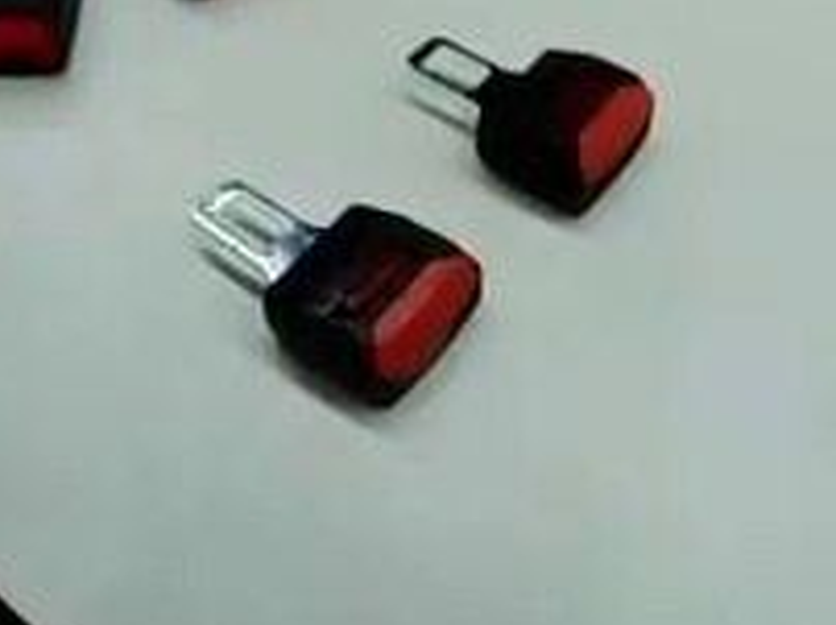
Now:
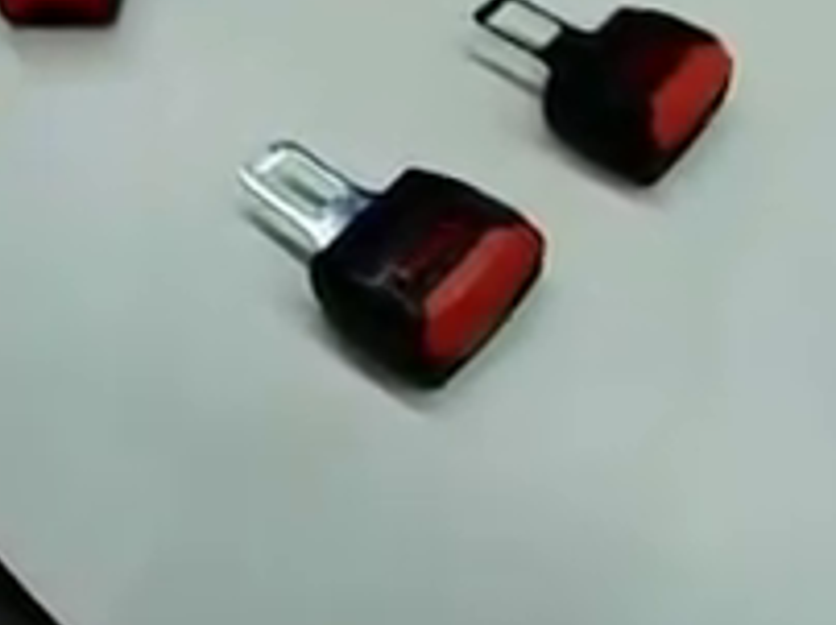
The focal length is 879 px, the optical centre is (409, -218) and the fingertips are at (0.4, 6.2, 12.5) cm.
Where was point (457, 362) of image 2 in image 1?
[405, 385]
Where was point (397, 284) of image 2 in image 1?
[345, 313]
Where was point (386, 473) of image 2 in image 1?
[343, 495]
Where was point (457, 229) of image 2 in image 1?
[400, 261]
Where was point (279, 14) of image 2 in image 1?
[221, 61]
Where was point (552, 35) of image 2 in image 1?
[483, 77]
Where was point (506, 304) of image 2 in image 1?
[449, 331]
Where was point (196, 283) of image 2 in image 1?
[154, 316]
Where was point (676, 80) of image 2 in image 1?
[601, 119]
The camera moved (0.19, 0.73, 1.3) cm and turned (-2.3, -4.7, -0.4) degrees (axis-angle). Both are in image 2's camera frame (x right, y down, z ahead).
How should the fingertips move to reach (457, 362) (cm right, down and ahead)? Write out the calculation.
Same point in image 1: (405, 385)
Lens distortion: too large to triangulate
Depth ≈ 18.8 cm
Right of the camera ≈ 1.2 cm
Down from the camera ≈ 14.7 cm
From the fingertips = (right, down, depth) - fingertips = (1.2, 14.7, 18.8) - (0.4, 6.2, 12.5) = (0.8, 8.5, 6.3) cm
If I closed now, would that point be between the fingertips? no
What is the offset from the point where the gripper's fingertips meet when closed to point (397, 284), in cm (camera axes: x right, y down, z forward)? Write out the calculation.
Same point in image 1: (345, 313)
Lens distortion: too large to triangulate
Depth ≈ 19.0 cm
Right of the camera ≈ -0.3 cm
Down from the camera ≈ 12.3 cm
From the fingertips = (right, down, depth) - fingertips = (-0.3, 12.3, 19.0) - (0.4, 6.2, 12.5) = (-0.7, 6.1, 6.5) cm
If I closed now, would that point be between the fingertips? no
